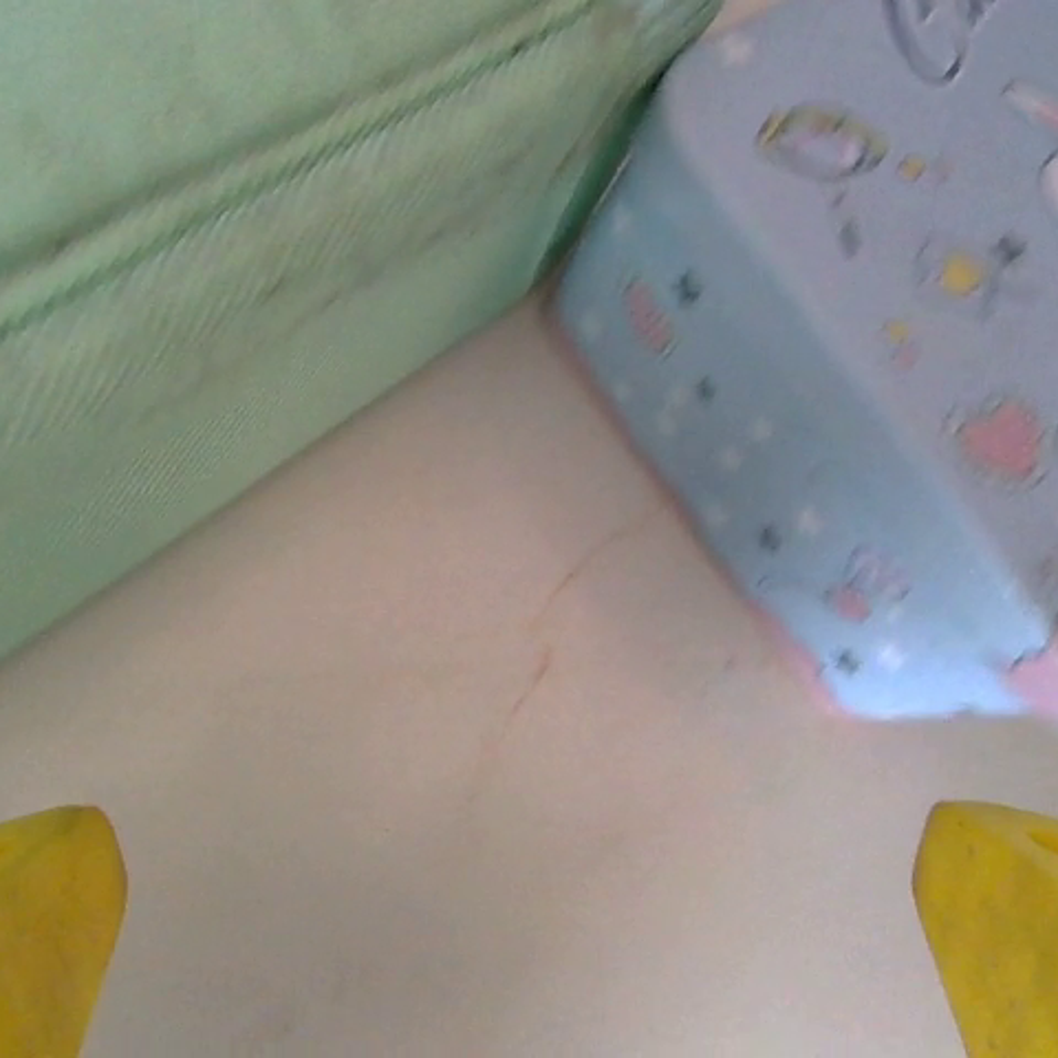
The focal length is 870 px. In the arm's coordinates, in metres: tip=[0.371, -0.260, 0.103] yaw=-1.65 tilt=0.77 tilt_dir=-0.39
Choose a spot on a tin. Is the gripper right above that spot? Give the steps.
Tin: at (944, 333)
Going straight down, the gripper lands at: (400, 816)
Offset right in the picture ≈ 0.076 m
Offset up in the picture ≈ 0.076 m
Picture right, in the arm's axes = (cos(yaw), sin(yaw)) = (cos(-1.65), sin(-1.65)) = (-0.079, -0.997)
Picture up, in the arm's axes = (-sin(yaw), cos(yaw)) = (0.997, -0.079)
Move = offset right × picture right + offset up × picture up = 0.076 × (-0.079, -0.997) + 0.076 × (0.997, -0.079) = (0.070, -0.082) m
New position = tip + move = (0.371, -0.260) + (0.070, -0.082) = (0.441, -0.342) m
Distance to move = √(0.070² + (-0.082)²) = 0.108 m
Lined up (within 0.02 m)? 0.108 ≥ 0.02, so no
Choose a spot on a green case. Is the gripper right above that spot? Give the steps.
Green case: at (131, 287)
Going straight down, the gripper lands at: (400, 816)
Offset right in the picture ≈ -0.045 m
Offset up in the picture ≈ 0.061 m
Picture right, in the arm's axes = (cos(yaw), sin(yaw)) = (cos(-1.65), sin(-1.65)) = (-0.079, -0.997)
Picture up, in the arm's axes = (-sin(yaw), cos(yaw)) = (0.997, -0.079)
Move = offset right × picture right + offset up × picture up = -0.045 × (-0.079, -0.997) + 0.061 × (0.997, -0.079) = (0.064, 0.040) m
New position = tip + move = (0.371, -0.260) + (0.064, 0.040) = (0.435, -0.220) m
Distance to move = √(0.064² + 0.040²) = 0.075 m
Lined up (within 0.02 m)? 0.075 ≥ 0.02, so no
